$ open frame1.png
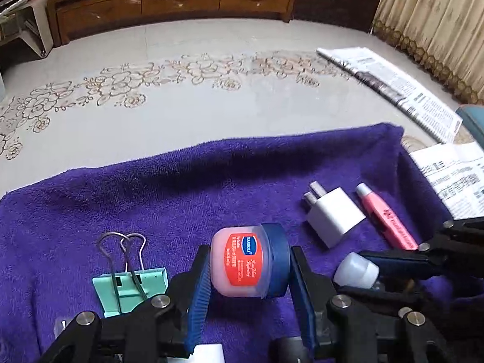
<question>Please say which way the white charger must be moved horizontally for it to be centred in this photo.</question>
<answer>left</answer>
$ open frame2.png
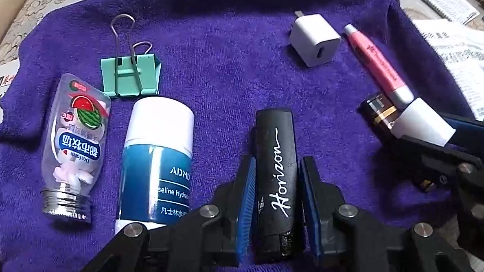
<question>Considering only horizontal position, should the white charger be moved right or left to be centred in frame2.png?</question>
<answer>left</answer>
